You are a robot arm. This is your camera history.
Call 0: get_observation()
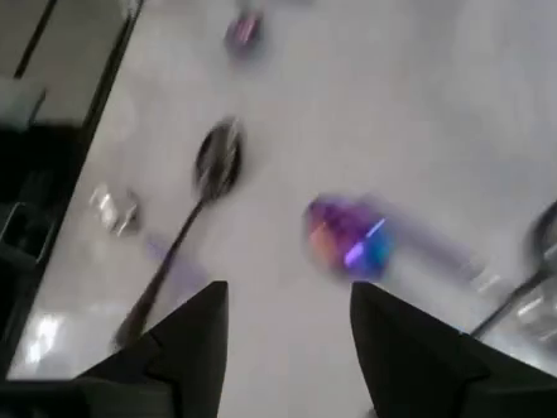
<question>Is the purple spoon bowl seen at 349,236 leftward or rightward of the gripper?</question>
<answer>Right</answer>
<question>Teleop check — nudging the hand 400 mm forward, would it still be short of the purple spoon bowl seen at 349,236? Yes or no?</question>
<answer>No</answer>
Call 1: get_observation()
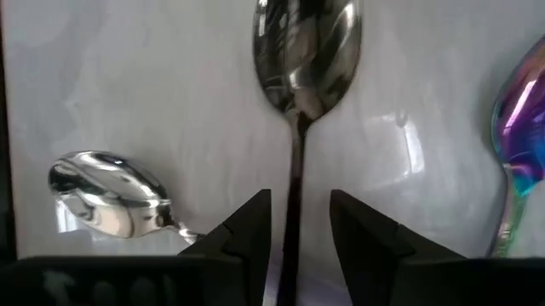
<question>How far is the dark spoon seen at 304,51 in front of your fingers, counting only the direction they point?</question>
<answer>15 mm</answer>
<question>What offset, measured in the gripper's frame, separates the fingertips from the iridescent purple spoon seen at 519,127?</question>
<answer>Right: 73 mm, up: 31 mm and back: 4 mm</answer>
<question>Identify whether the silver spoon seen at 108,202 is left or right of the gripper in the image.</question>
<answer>Left</answer>
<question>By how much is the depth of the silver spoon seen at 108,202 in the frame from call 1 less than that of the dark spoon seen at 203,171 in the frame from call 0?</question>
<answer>230 mm</answer>
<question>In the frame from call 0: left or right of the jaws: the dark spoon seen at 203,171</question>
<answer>Left</answer>
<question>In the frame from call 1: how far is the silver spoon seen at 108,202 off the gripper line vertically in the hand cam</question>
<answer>Down: 1 mm</answer>
